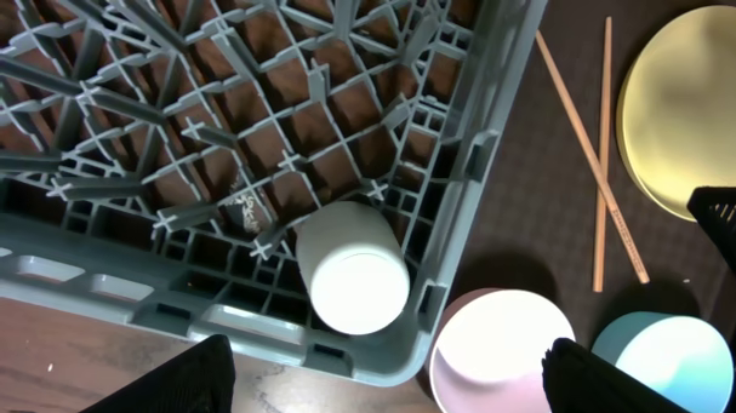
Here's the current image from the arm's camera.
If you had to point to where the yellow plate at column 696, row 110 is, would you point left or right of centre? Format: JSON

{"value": "right"}

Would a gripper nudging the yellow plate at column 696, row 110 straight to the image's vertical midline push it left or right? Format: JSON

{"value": "left"}

